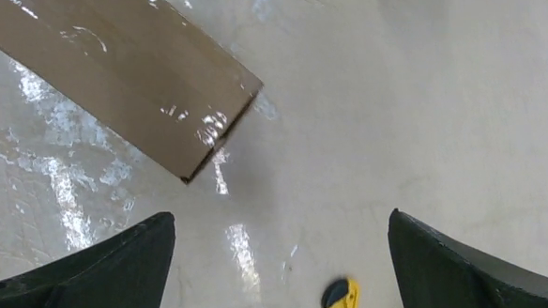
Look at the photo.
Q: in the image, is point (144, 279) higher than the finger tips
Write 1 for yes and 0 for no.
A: 0.
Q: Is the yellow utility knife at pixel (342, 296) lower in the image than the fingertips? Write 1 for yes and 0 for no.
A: 1.
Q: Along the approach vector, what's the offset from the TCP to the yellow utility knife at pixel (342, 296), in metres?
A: About 0.034 metres.
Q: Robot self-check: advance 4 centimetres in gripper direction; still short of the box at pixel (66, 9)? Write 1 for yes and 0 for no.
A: 1
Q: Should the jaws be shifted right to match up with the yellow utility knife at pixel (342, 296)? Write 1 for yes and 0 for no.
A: 1
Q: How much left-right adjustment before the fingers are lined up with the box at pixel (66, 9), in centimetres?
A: From here, 9.0 centimetres left.
